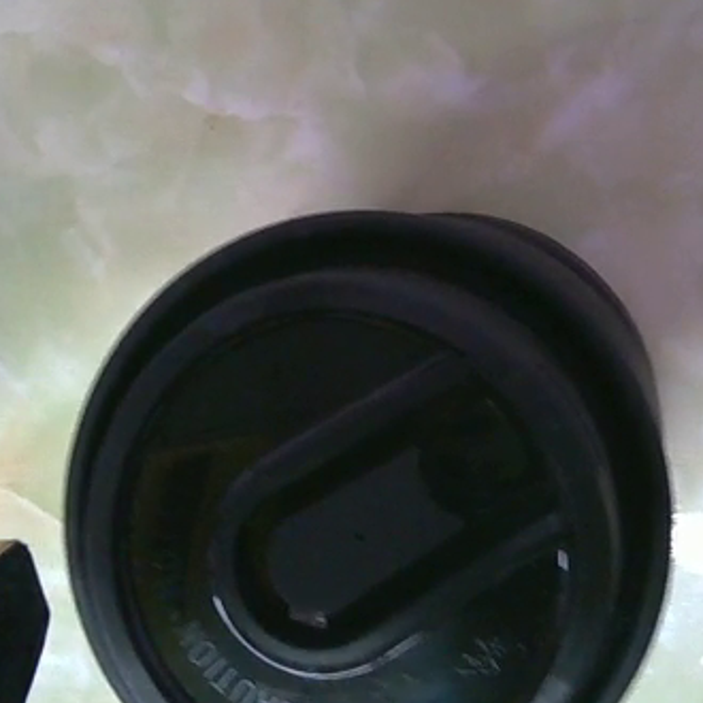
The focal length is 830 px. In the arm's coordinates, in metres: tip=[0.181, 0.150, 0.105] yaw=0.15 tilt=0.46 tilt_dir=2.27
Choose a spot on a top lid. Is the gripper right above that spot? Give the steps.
Top lid: at (373, 501)
Spot straight below the gripper: (486, 503)
Error right in the image ≈ -0.016 m
Error up in the image ≈ -0.001 m
Image right, in the arm's axes = (cos(yaw), sin(yaw)) = (cos(0.15), sin(0.15)) = (0.989, 0.149)
Image up, in the arm's axes = (-sin(yaw), cos(yaw)) = (-0.149, 0.989)
Move = error right · image right + error up · image up = -0.016 · (0.989, 0.149) + (-0.001) · (-0.149, 0.989) = (-0.016, -0.003) m
Target = tip + move = (0.181, 0.150) + (-0.016, -0.003) = (0.165, 0.147) m
Distance to move = √((-0.016)² + (-0.003)²) = 0.016 m
Lined up (within 0.02 m)? 0.016 < 0.02, so yes
